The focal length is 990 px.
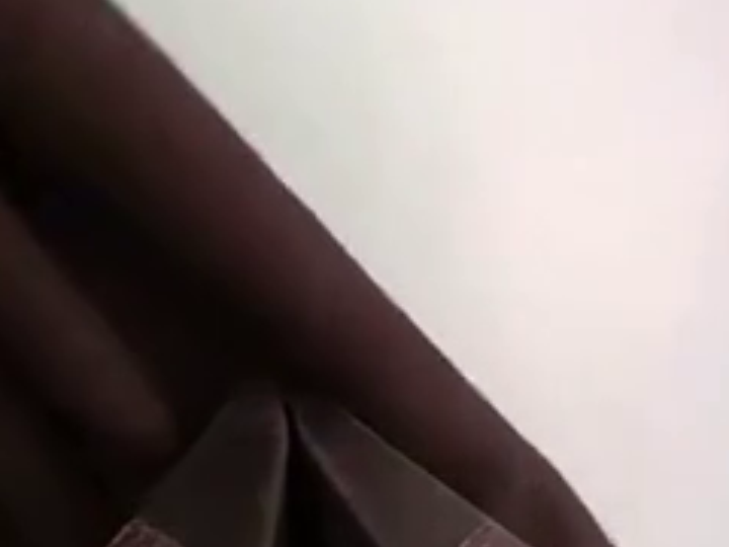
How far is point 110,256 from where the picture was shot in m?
0.10

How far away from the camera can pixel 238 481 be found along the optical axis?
8.3 centimetres

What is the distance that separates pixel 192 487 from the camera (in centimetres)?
8.0

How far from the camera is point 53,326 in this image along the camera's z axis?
10.0cm

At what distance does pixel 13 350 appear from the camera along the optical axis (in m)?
0.10

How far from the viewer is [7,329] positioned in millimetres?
98

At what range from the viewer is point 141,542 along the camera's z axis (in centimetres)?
6.9

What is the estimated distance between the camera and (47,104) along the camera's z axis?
9.8 centimetres

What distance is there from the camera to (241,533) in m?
0.07
